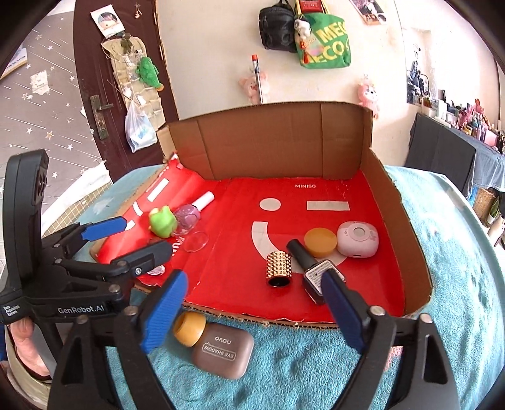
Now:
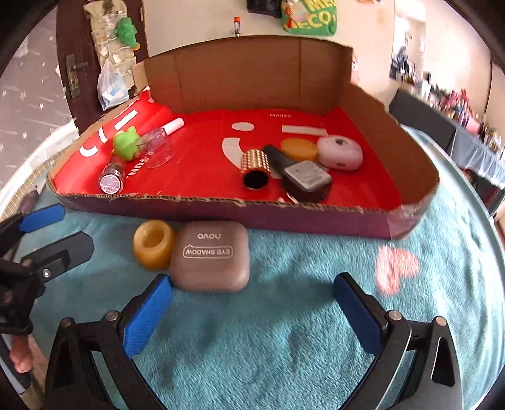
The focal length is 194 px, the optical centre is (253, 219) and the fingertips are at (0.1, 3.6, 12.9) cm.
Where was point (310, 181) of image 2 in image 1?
[324, 288]
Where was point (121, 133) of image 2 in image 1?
[156, 212]
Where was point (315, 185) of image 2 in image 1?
[327, 293]
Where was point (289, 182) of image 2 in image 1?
[308, 284]
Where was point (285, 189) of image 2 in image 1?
[304, 286]
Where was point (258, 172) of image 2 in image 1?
[282, 278]
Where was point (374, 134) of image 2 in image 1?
[390, 221]
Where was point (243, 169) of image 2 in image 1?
[269, 275]
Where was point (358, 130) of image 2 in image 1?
[376, 205]
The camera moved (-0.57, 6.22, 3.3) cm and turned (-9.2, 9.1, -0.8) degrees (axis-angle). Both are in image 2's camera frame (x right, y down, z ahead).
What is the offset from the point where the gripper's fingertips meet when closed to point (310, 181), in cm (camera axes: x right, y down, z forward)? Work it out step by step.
In image 1: (324, 288)
Lens distortion: too large to triangulate
Depth ≈ 14.0 cm
Right of the camera ≈ 4.3 cm
Down from the camera ≈ -2.8 cm
Offset = (right, down, depth) − fingertips = (4.3, -2.8, 14.0) − (0.1, 3.6, 12.9) = (4.2, -6.4, 1.1) cm
Is that point where the fingertips would close? no
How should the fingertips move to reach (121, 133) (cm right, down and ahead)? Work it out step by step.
In image 1: (156, 212)
Lens distortion: too large to triangulate
Depth ≈ 18.9 cm
Right of the camera ≈ -16.9 cm
Down from the camera ≈ -11.0 cm
Offset = (right, down, depth) − fingertips = (-16.9, -11.0, 18.9) − (0.1, 3.6, 12.9) = (-17.0, -14.6, 6.0) cm
Is that point where the fingertips would close? no
